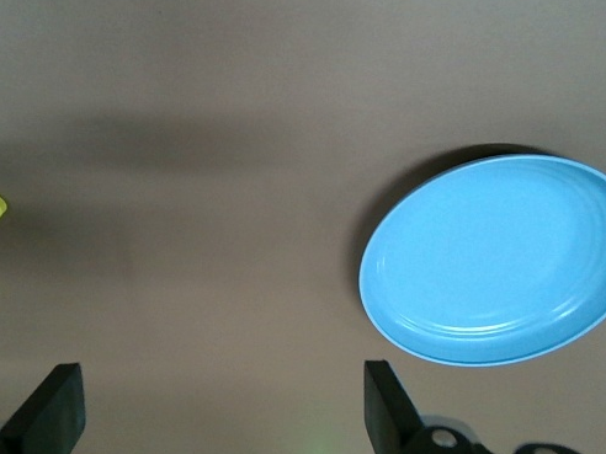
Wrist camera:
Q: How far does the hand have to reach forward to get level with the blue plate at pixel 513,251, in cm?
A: ~19.6 cm.
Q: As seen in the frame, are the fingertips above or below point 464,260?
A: Below.
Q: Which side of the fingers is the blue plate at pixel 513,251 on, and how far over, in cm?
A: 20.8 cm right.
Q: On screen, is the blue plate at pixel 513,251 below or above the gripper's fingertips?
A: Above.
